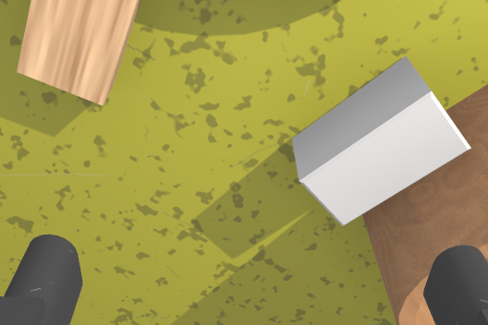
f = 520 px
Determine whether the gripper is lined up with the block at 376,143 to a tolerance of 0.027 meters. no
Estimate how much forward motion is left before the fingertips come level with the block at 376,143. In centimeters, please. Around 7.2 centimeters forward.
